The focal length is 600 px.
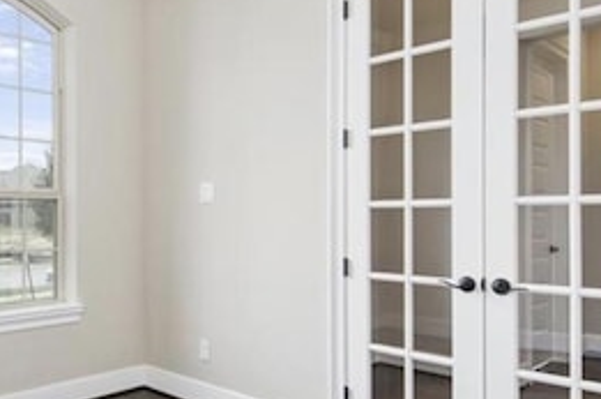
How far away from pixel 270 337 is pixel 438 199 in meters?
1.19

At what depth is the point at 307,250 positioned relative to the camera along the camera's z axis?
324cm

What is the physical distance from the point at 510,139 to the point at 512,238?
0.40 metres

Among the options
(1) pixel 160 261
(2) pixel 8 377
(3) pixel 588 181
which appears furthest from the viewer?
(1) pixel 160 261

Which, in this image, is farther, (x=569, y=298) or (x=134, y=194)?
(x=134, y=194)

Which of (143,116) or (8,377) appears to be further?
(143,116)

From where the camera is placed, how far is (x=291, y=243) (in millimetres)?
3308

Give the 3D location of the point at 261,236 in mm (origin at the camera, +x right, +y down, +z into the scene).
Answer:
(-246, 214, 3444)

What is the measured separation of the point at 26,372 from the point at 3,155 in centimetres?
132

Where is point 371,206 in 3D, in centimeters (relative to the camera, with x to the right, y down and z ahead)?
(31, 4, 304)

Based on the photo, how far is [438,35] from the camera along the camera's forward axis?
2.90 meters

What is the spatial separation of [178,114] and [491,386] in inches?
93.7

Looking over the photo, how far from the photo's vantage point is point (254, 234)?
3.48 meters

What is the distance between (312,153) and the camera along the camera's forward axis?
10.6 feet

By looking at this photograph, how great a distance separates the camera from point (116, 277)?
3.88 metres

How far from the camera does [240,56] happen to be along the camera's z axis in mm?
3567

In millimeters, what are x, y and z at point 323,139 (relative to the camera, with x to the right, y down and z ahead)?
(84, -297, 3180)

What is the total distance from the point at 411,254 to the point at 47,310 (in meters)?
2.12

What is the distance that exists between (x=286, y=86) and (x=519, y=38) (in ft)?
3.71

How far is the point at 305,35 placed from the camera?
129 inches

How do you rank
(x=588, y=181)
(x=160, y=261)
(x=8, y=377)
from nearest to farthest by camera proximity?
1. (x=588, y=181)
2. (x=8, y=377)
3. (x=160, y=261)

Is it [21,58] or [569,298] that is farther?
[21,58]

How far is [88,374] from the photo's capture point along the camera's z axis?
144 inches
